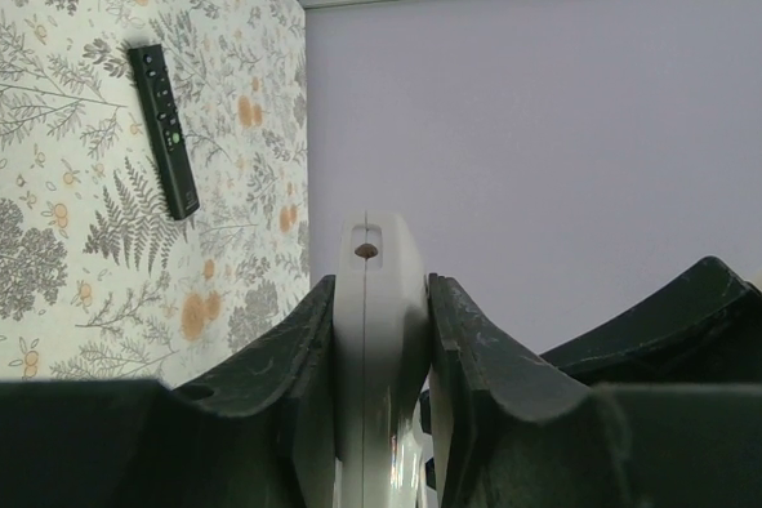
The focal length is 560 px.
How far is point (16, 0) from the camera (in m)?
0.34
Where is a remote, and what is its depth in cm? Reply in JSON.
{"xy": [146, 57], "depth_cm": 45.2}
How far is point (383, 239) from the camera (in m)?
0.13
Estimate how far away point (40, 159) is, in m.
0.35
